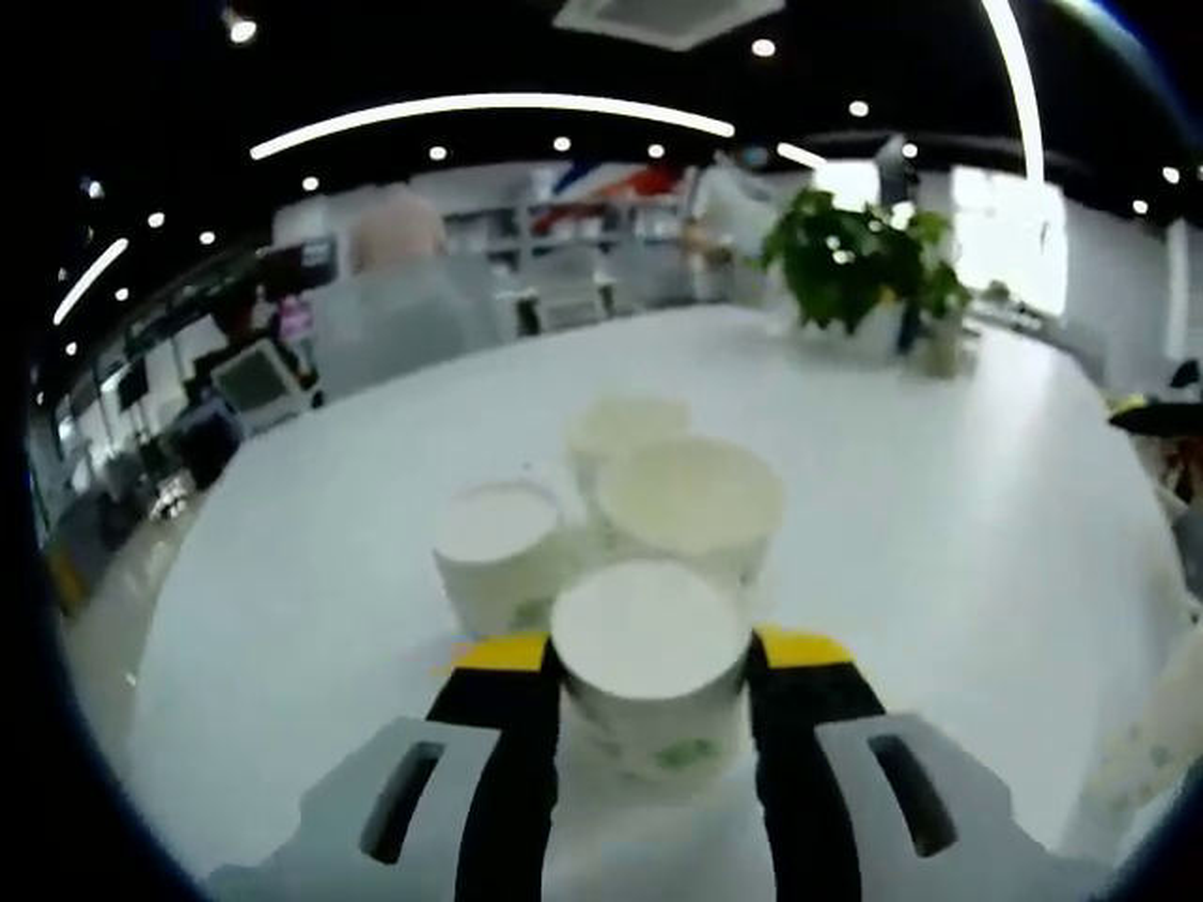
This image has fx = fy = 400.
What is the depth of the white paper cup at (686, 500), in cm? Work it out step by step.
Real span ≈ 7.3 cm
Endpoints: (598, 477), (776, 525)
Span in the image = sqrt((776 - 598)^2 + (525 - 477)^2) = 184 px
Depth = focal length * real span / span in the image = 400 * 7.3 / 184 = 15.9 cm
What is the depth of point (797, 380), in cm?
51.6
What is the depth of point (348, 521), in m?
0.287
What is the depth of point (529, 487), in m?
0.162
